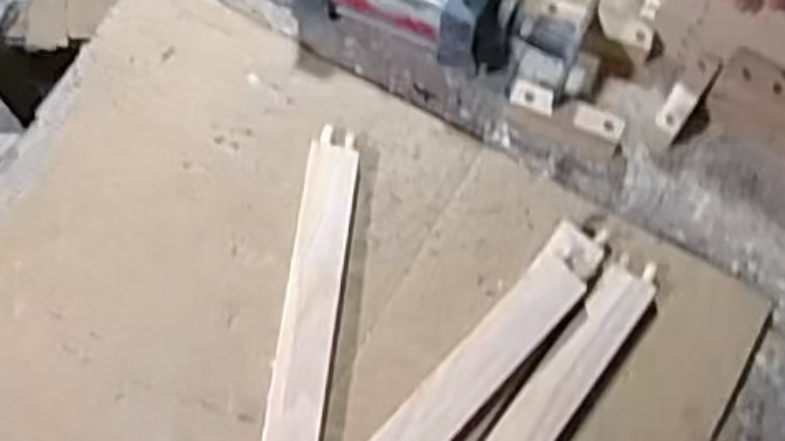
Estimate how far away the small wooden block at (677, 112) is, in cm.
86.8
